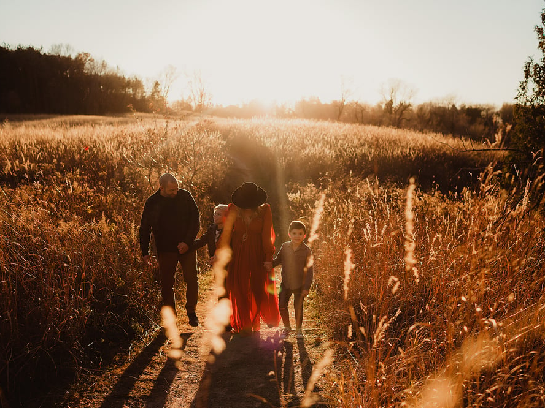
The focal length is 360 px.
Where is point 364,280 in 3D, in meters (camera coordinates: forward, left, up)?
(4.41, -1.13, -0.94)

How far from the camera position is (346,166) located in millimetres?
14271

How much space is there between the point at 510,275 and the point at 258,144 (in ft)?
46.5

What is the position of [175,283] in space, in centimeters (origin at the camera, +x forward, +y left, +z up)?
(577, 157, -128)

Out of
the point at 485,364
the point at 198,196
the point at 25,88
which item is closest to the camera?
the point at 485,364

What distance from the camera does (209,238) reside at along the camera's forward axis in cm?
477

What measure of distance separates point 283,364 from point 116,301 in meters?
2.15

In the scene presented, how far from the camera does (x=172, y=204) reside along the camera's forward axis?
176 inches

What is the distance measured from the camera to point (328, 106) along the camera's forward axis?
226ft

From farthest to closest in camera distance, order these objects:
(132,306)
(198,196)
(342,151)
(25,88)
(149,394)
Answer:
(25,88) > (342,151) > (198,196) > (132,306) > (149,394)

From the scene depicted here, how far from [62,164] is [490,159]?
16008 mm

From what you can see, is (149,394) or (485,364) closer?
(485,364)

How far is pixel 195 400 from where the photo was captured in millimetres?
3168

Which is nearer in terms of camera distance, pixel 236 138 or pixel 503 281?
pixel 503 281

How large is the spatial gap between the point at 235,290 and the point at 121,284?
1.40 metres

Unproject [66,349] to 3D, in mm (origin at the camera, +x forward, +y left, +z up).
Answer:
(3290, 1905, -1347)

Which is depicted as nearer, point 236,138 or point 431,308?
point 431,308

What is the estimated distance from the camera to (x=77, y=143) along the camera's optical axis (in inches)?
410

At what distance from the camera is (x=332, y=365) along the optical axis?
3676 millimetres

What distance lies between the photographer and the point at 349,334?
2.29 metres

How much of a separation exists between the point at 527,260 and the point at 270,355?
2800mm

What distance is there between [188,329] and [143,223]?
5.00 feet

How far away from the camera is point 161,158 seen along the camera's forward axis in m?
8.47
